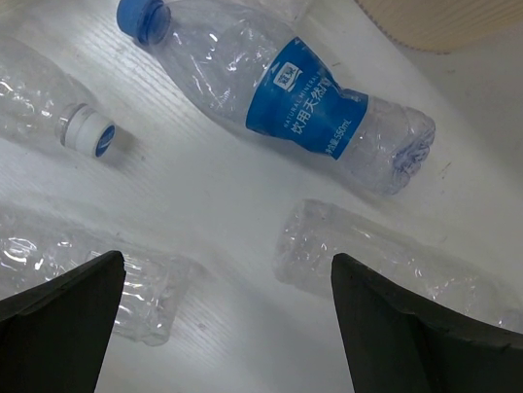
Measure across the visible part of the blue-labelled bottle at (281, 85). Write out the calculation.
Real span: about 21.7 cm
Opposite edges: (118, 13), (429, 151)
Span in pixels = sqrt((429 - 118)^2 + (151 - 13)^2) = 340 px
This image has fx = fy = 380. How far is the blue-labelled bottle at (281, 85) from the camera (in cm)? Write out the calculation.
Distance = focal length * real span / span in pixels = 380 * 21.7 / 340 = 24.3 cm
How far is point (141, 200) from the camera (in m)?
0.295
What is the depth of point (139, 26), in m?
0.252
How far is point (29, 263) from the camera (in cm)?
30.0
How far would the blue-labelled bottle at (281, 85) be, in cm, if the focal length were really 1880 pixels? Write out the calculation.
Distance = focal length * real span / span in pixels = 1880 * 21.7 / 340 = 120.0 cm
